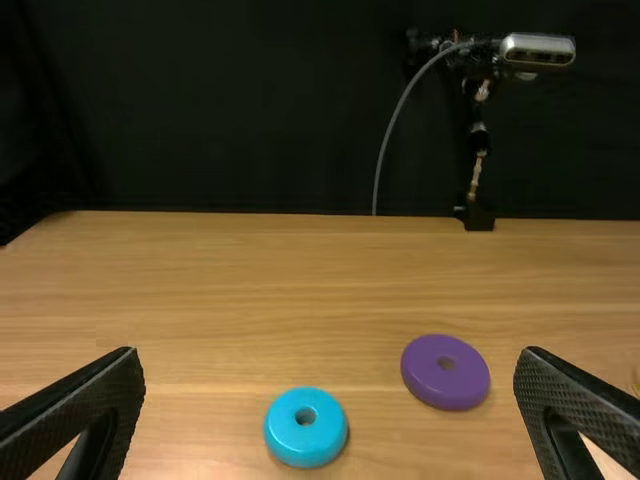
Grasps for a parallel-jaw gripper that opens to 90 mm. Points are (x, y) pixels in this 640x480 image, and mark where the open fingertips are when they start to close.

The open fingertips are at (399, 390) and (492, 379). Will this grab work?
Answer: Yes

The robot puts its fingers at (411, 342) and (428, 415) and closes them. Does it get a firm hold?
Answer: Yes

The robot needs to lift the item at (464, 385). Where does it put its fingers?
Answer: [[394, 359], [495, 393]]

